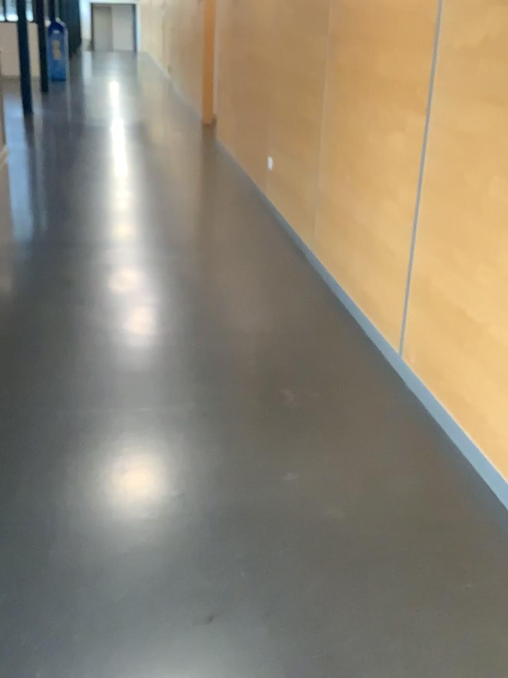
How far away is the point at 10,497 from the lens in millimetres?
2532

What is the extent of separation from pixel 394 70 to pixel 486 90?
3.02 ft

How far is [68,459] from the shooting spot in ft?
9.06

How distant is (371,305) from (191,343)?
0.89 metres

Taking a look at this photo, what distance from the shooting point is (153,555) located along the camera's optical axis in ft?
7.57

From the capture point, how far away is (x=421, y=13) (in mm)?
3128

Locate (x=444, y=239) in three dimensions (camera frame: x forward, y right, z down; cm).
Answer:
(299, 69, -36)

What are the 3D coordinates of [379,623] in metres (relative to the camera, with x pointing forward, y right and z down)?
(2.09, 0.31, 0.71)

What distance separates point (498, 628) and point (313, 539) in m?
0.55

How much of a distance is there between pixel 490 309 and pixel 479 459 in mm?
506

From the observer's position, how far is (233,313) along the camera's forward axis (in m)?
4.16

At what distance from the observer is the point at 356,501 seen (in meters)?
2.61

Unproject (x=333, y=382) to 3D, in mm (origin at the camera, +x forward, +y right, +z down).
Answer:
(3447, 329, 179)

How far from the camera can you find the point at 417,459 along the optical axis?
288 centimetres

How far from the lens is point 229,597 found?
84.9 inches

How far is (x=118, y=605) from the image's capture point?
2.11 meters

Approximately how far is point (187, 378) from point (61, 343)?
66 cm
